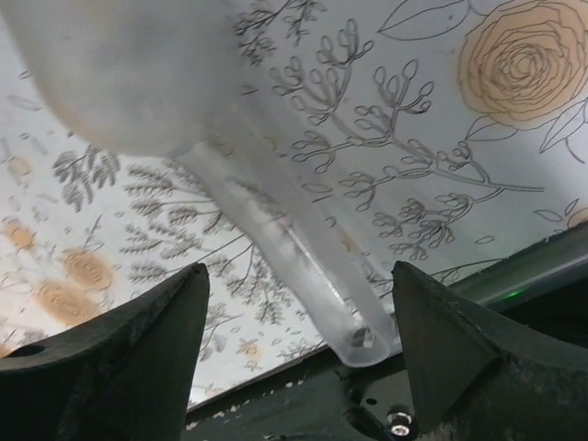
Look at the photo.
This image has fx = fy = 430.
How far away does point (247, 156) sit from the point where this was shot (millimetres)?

167

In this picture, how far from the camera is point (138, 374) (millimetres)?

88

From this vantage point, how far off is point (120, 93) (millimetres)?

162

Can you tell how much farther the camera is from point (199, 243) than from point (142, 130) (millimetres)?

32

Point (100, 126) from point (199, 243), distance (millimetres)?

66

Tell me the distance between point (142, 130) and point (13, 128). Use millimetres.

61

